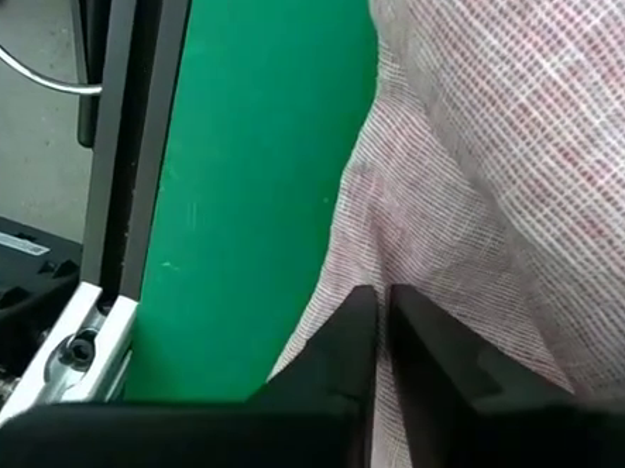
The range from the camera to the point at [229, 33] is 3.7 inches.
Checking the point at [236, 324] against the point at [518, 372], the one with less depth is the point at [518, 372].
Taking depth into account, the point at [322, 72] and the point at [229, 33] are 0.8 inches apart.
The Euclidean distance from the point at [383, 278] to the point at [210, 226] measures 1.7 inches.
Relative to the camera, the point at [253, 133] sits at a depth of 4.0 inches.
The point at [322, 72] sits 3.7 inches from the camera.
